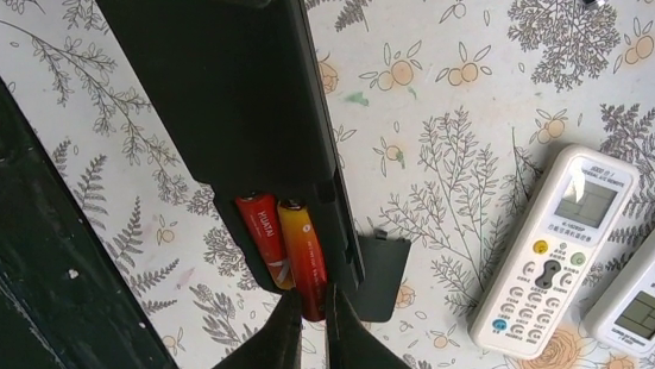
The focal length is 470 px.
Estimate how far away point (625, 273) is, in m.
0.283
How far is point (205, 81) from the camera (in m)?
0.095
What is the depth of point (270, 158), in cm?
10.9
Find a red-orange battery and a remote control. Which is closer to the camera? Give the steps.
Red-orange battery: pixel (257, 208), depth ≈ 12.5 cm
Remote control: pixel (583, 194), depth ≈ 25.5 cm
Compare the depths: 12.5 < 25.5
Answer: red-orange battery
